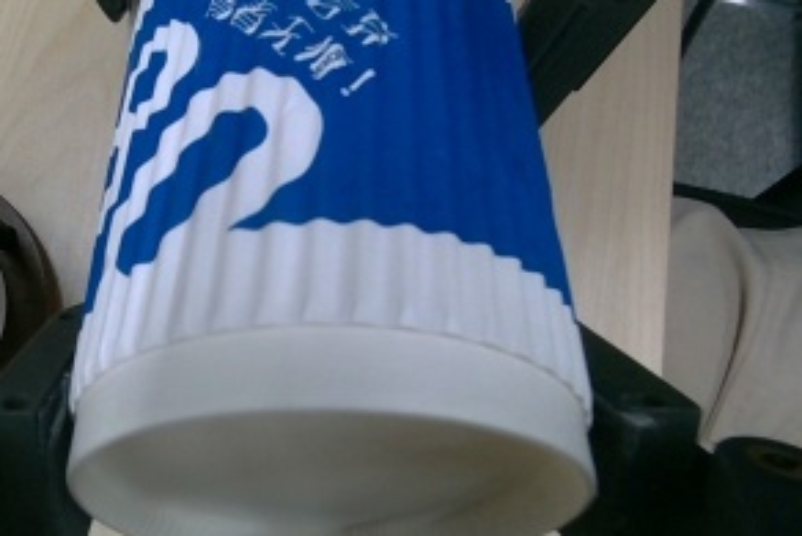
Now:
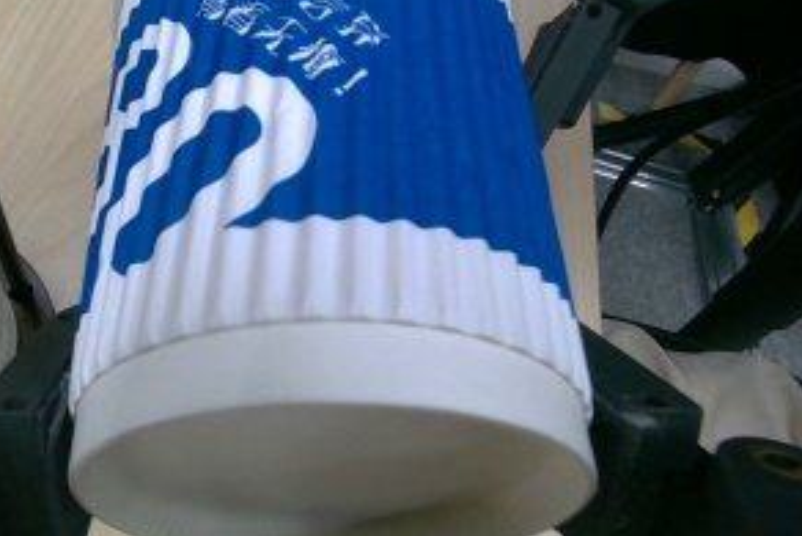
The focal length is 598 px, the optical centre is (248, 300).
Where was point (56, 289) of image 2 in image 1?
[44, 229]
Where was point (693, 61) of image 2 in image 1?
out of view
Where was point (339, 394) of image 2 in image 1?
moved
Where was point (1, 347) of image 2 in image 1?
out of view
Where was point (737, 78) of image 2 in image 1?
out of view
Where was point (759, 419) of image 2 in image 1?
out of view
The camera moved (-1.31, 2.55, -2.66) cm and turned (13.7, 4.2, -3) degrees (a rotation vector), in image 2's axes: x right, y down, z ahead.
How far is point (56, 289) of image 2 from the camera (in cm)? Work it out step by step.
Same point in image 1: (44, 229)
Lens distortion: small
With the camera's turn undone = (44, 229) rotated by (-13.7, -4.2, 3) degrees = (-6, 361)
Shift in y = 361 - 289 = 72 px
Pixels from centre = 361 - 300 = 61 px
Depth = (focal length × move down - pixels from centre × move ahead) / shift = (598 × 2.55 - 61 × (-2.66)) / 72 = (1524.9 - (-162.26)) / 72 = 1687.16 / 72 = 23.4 cm
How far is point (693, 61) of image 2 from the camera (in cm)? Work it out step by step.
Same point in image 1: out of view, so can't triangulate
Depth by eye ≈ 136.2 cm
